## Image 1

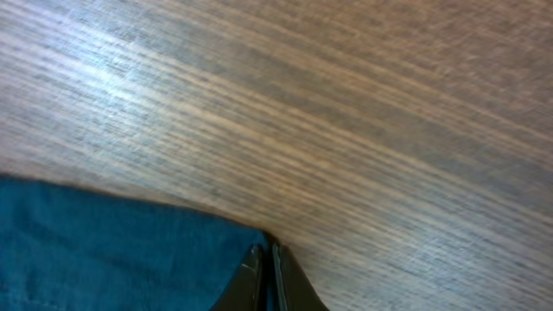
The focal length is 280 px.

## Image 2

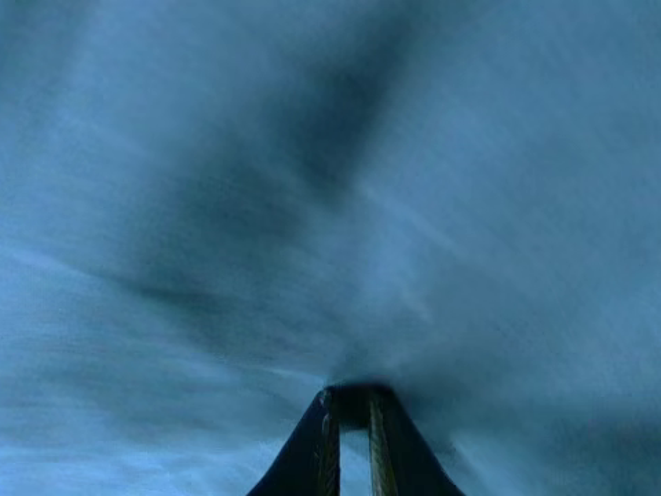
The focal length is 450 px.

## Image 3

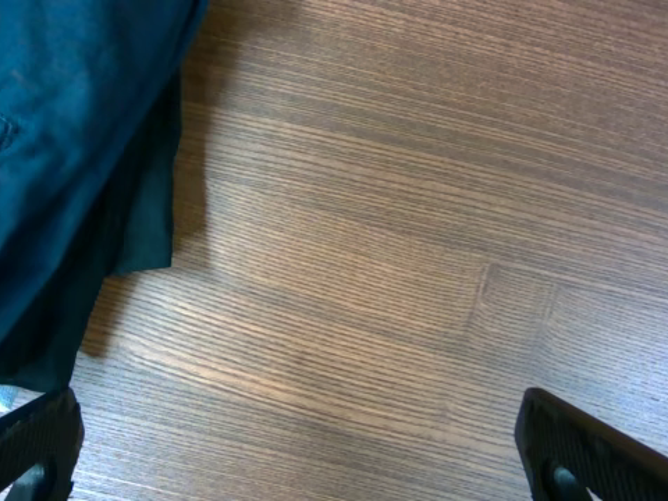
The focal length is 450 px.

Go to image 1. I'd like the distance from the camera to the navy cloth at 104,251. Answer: Approximately 101 millimetres
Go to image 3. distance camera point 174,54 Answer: Approximately 181 millimetres
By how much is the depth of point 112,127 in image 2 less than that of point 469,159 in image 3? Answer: 159 millimetres
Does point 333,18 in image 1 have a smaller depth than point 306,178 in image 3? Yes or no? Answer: Yes
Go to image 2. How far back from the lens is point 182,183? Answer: Approximately 76 millimetres
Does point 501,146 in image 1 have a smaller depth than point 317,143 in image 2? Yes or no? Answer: No
